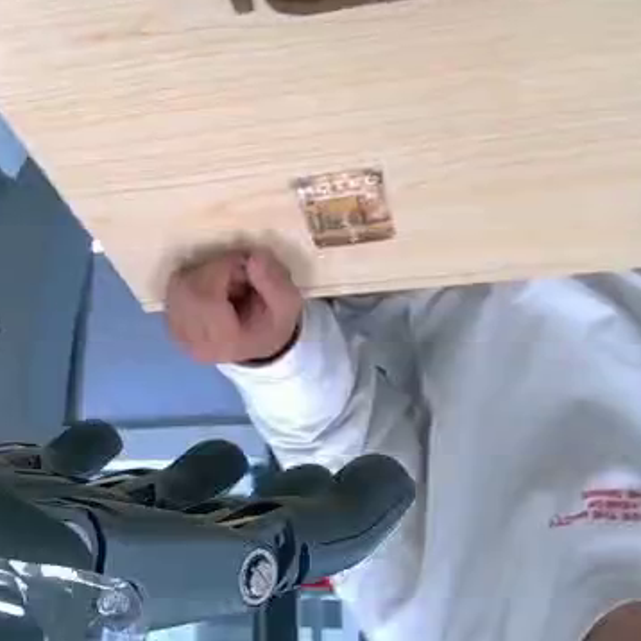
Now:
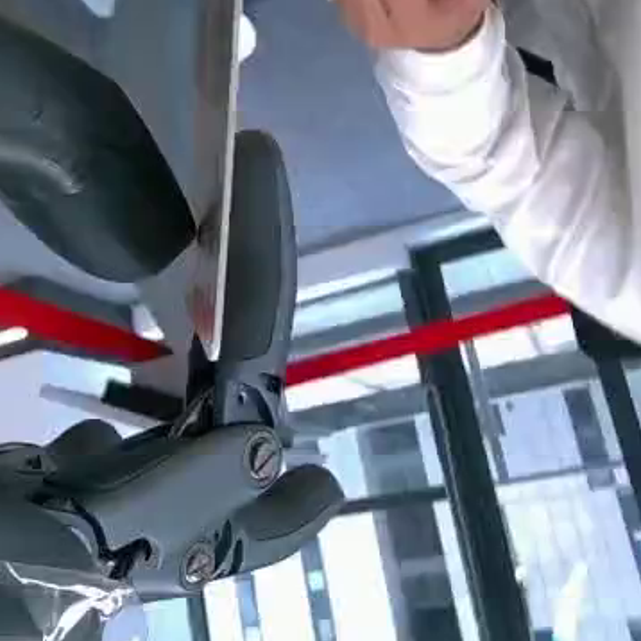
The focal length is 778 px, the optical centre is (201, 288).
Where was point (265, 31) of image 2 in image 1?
hidden
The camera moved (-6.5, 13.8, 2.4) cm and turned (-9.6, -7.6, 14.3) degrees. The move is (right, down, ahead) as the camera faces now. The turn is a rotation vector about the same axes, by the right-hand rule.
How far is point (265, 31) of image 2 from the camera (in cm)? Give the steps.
Same point in image 1: hidden, so can't triangulate
Estimated depth ≈ 184.5 cm
